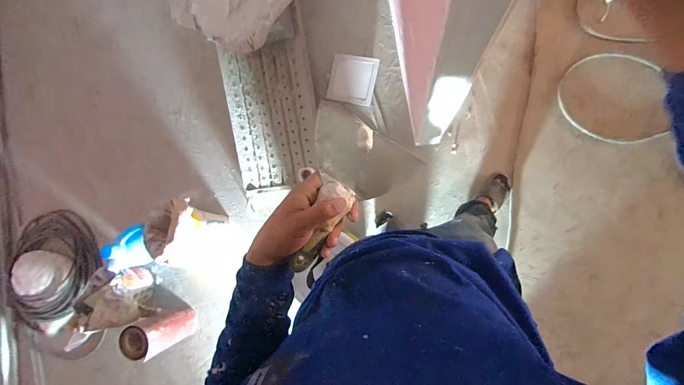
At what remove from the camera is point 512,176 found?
1.364 m

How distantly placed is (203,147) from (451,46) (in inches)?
58.41

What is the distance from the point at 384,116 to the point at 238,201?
0.838 metres

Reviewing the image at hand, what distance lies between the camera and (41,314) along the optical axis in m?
1.603

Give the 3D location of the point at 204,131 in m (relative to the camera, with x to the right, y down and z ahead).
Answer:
(-0.743, -0.330, 1.672)

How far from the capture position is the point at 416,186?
4.751 ft

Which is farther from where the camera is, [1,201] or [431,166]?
[1,201]

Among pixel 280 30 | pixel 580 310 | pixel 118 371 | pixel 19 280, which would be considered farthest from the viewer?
pixel 118 371

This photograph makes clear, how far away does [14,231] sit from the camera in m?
1.553

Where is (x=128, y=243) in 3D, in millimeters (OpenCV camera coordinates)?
(-955, 230, 1387)

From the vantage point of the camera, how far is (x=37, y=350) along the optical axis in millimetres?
1605

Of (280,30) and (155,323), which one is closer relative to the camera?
(280,30)

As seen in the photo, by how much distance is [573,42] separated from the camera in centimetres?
129.0

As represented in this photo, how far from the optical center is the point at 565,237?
128.2 cm

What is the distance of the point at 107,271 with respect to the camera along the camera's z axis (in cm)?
136.6

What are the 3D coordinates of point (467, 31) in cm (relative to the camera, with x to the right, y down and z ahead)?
(19.6, -25.3, 48.5)

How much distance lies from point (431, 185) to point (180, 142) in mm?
1331

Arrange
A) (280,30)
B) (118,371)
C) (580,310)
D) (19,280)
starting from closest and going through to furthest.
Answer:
(280,30)
(580,310)
(19,280)
(118,371)

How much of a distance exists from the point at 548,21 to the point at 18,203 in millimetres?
2681

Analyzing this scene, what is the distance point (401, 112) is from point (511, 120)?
0.482 metres

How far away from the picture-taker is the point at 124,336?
1269 mm

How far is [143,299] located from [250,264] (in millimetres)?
1521

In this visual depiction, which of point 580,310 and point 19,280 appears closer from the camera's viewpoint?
point 580,310
